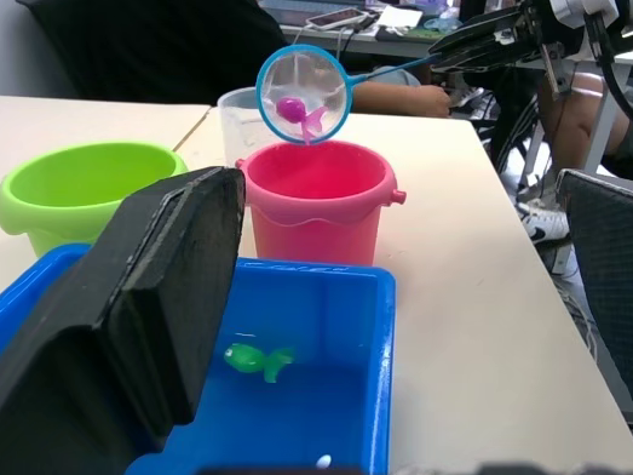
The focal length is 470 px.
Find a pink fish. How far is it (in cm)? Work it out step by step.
Location: (289, 108)
Endpoints: (289, 97), (321, 131)
Size in pixels = √((321 - 289)² + (131 - 97)²) = 47 px
Actual size ≈ 3.5 cm
Depth = focal length × actual size / size in pixels = 470 × 3.5 / 47 = 35.0 cm
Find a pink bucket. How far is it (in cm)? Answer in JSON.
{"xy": [289, 205], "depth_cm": 30.0}
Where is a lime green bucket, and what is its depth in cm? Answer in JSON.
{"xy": [61, 196], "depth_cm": 35.5}
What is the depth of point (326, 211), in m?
0.302
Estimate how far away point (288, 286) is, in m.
0.260
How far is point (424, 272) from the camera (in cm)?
40.4
